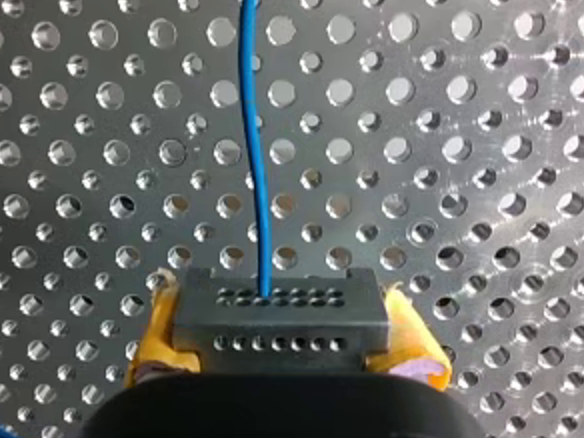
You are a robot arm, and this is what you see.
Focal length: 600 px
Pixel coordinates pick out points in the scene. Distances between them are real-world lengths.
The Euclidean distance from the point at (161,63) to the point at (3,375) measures 14.4 cm.
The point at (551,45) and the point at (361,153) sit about 7.0 cm from each other.
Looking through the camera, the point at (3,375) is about 24.4 cm away.
